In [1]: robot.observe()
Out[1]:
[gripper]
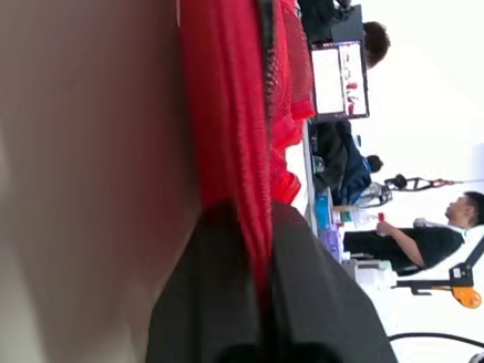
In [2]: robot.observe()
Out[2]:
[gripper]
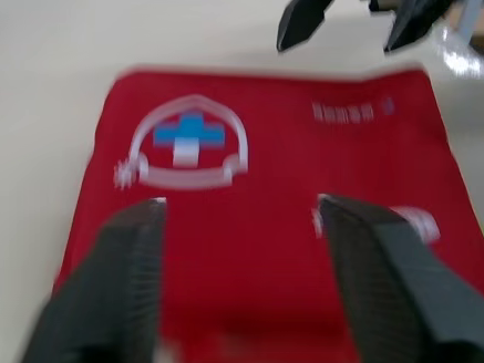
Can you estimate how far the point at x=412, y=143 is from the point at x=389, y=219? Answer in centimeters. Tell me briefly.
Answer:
Best guess: 16.2 cm.
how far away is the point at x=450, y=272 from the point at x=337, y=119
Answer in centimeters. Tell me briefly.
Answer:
18.1 cm
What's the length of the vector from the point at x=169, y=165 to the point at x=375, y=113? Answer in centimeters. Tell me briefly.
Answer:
About 11.6 cm, straight-line.
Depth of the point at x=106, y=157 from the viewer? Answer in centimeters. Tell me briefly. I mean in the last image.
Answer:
Looks like 21.1 cm.
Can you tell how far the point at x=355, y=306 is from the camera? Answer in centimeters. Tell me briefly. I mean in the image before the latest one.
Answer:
Roughly 6.6 cm from the viewpoint.
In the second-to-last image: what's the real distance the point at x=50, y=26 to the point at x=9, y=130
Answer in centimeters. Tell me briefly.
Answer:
approx 3.0 cm
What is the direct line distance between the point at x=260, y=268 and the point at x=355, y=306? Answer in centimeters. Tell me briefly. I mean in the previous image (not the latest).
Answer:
~1.5 cm
